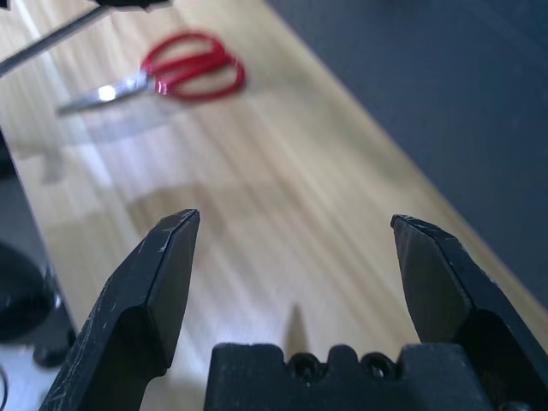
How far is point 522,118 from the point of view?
8.49 inches

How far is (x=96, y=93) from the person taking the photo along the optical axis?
0.291 m

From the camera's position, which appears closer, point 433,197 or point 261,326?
point 261,326

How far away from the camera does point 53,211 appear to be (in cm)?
23.4

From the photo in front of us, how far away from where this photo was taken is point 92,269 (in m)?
0.217

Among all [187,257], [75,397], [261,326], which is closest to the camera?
[75,397]

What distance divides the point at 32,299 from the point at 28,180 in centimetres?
25.4

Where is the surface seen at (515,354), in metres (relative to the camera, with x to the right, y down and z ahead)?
(0.050, 0.031, 0.069)

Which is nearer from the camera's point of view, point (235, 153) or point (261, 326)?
point (261, 326)

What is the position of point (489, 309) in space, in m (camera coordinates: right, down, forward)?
(0.049, 0.023, 0.075)

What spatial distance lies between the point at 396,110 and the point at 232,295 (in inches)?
8.25

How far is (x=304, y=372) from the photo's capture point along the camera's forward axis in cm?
6.3

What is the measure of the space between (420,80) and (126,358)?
0.276m

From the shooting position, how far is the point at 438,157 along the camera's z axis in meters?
0.279

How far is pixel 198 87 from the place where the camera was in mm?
314

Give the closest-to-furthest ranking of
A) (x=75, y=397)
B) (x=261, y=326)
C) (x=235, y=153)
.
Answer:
1. (x=75, y=397)
2. (x=261, y=326)
3. (x=235, y=153)

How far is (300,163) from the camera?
0.932 feet

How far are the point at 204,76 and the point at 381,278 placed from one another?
0.240m

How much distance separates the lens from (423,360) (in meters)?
0.061

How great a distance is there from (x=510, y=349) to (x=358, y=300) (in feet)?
0.537

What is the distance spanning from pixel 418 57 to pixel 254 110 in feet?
0.459

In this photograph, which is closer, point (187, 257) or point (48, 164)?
point (187, 257)

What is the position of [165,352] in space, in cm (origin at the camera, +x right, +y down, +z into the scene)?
(-2.8, 3.9, 9.0)
